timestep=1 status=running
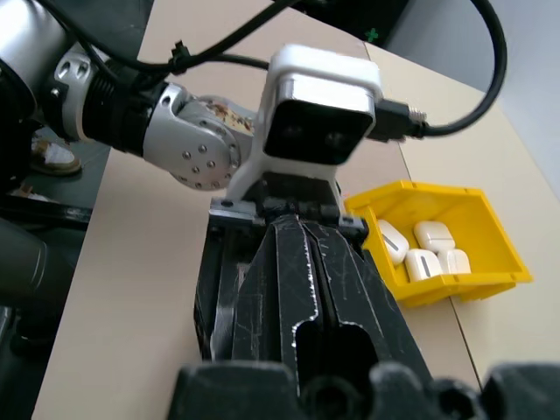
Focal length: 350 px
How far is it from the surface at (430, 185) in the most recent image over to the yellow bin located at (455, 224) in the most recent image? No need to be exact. ~82 millimeters.
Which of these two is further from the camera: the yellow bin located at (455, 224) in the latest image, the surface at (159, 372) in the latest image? The yellow bin located at (455, 224) in the latest image.
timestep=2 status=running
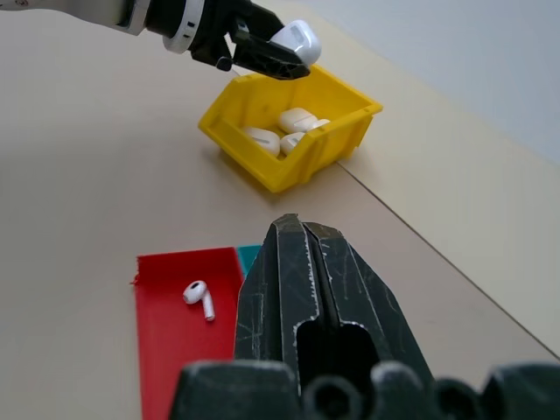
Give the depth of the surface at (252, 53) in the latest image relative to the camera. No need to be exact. ~305 millimeters.
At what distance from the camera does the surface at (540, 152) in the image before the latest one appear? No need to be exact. ~649 millimeters.
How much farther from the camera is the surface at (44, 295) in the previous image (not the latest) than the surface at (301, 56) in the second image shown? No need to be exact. 133 millimeters.
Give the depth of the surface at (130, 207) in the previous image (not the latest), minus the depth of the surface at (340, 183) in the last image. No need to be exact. -101 millimeters.
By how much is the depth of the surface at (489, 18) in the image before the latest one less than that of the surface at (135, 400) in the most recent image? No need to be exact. 57 millimeters.
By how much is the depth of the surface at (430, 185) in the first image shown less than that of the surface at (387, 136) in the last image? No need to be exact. 137 millimeters.
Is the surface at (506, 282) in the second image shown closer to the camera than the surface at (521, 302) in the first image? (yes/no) Yes.
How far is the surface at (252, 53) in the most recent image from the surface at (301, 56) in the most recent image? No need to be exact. ~51 millimeters.
